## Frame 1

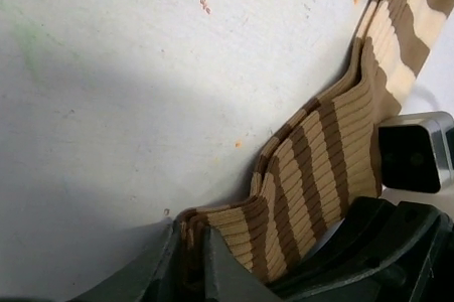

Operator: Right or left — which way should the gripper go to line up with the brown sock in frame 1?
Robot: Right.
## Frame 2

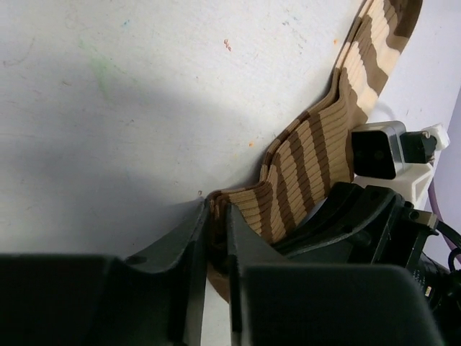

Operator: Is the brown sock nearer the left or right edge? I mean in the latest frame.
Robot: Right.
